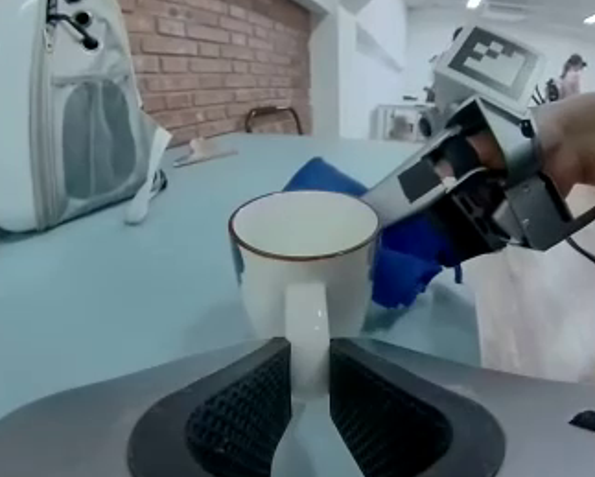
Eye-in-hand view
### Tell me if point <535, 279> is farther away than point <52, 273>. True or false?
True

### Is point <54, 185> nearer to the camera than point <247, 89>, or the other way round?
point <54, 185>

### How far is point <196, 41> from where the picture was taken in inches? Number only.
31

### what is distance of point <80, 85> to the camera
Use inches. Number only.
11

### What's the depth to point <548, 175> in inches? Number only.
6

